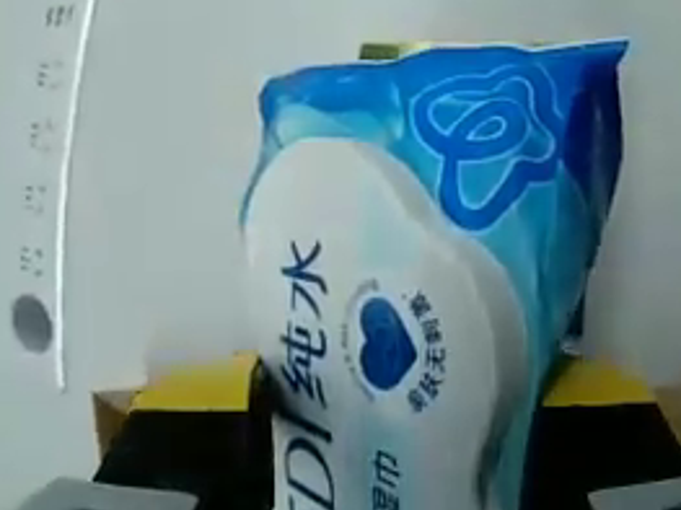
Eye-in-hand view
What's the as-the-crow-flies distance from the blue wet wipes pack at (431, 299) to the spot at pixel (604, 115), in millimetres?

About 46 millimetres apart.

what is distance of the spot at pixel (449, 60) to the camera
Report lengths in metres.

The camera is 0.102 metres from the spot at pixel (449, 60).

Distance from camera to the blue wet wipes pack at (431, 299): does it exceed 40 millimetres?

Yes

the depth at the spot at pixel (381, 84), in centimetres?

That's 10.9 centimetres.

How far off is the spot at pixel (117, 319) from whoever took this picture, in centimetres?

It's roughly 32.0 centimetres from the lens.

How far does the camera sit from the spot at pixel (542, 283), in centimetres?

That's 8.2 centimetres.

